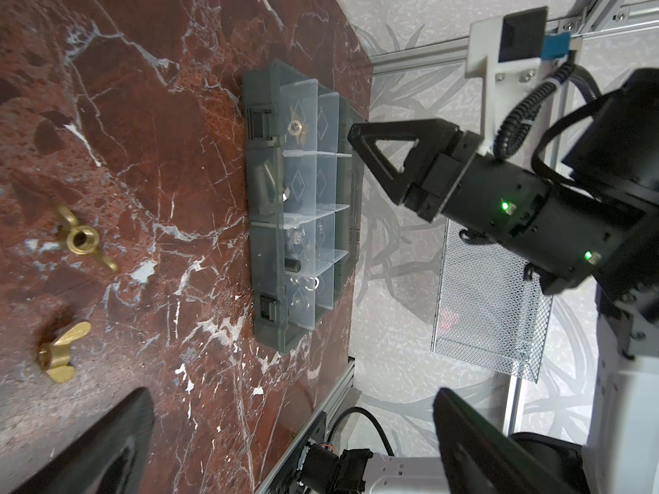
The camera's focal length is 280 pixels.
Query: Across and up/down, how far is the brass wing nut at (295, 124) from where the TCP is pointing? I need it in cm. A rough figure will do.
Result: 0 centimetres to the right, then 6 centimetres up.
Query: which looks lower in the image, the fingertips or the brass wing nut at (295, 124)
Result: The fingertips.
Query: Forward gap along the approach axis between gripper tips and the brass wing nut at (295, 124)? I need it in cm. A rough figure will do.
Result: About 29 centimetres.
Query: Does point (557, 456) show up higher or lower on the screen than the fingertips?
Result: Lower.
